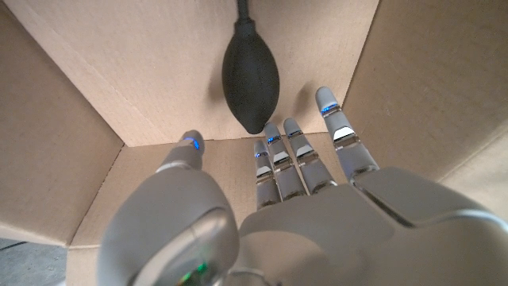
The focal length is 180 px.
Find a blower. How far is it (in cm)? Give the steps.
Position in the image: (249, 66)
Opposite edges: (222, 67), (276, 67)
Span in pixels = 276 − 222 = 54 px
Actual span ≈ 4.7 cm
Distance = focal length × actual span / span in pixels = 180 × 4.7 / 54 = 15.7 cm
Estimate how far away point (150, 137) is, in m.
0.24
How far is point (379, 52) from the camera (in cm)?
15.7
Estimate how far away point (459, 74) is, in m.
0.10
